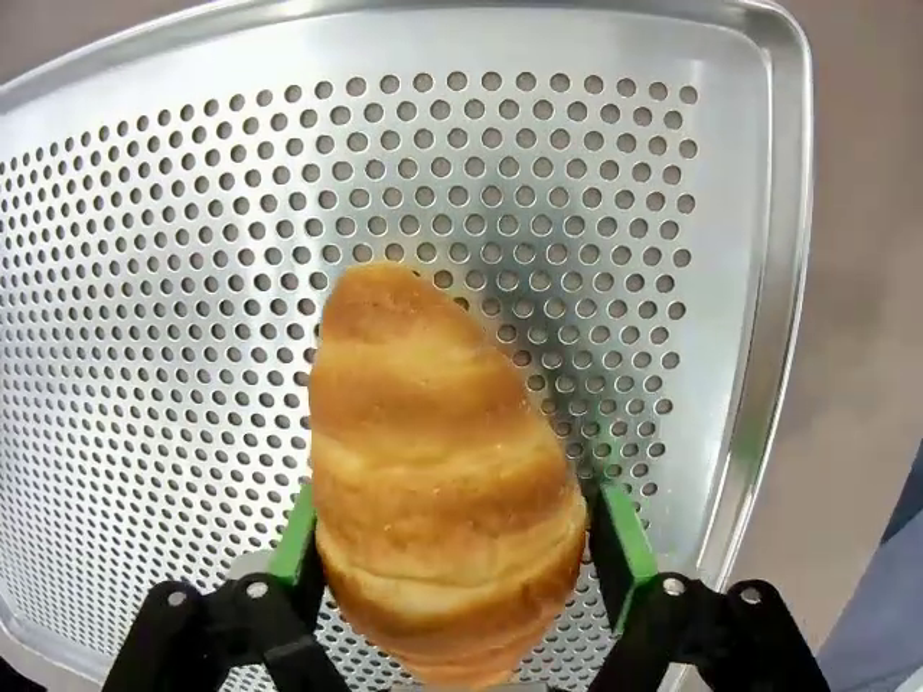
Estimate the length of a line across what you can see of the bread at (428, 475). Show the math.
Actual size ≈ 5.5 cm
Endpoints: (313, 481), (566, 469)
Apparent size = √((566 - 313)² + (481 - 469)²) = 253 px
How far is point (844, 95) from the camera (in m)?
0.10
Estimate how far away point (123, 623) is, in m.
0.20
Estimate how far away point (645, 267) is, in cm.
12.6
